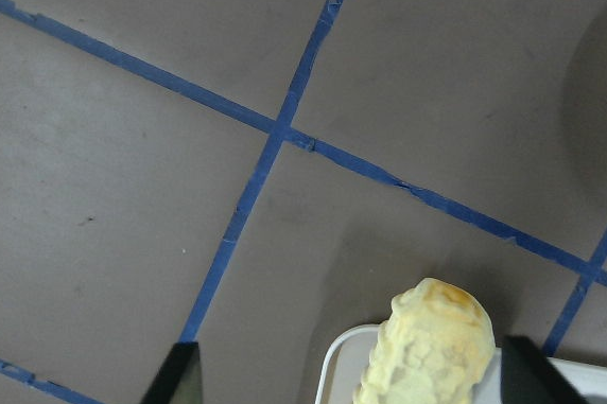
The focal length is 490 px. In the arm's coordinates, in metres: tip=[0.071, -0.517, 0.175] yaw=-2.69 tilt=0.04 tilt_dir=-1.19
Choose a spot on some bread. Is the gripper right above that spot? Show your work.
Bread: pixel (434, 347)
Where the gripper would land: (328, 237)
Gap right in the image ≈ 0.060 m
Gap up in the image ≈ -0.057 m
Image right, in the arm's axes = (cos(yaw), sin(yaw)) = (cos(-2.69), sin(-2.69)) = (-0.900, -0.436)
Image up, in the arm's axes = (-sin(yaw), cos(yaw)) = (0.436, -0.900)
Move = gap right * image right + gap up * image up = 0.060 * (-0.900, -0.436) + (-0.057) * (0.436, -0.900) = (-0.079, 0.025) m
New position = tip + move = (0.071, -0.517) + (-0.079, 0.025) = (-0.008, -0.492) m
Distance to move = sqrt((-0.079)^2 + 0.025^2) = 0.083 m
Lined up (within 0.02 m)? 0.083 >= 0.02, so no
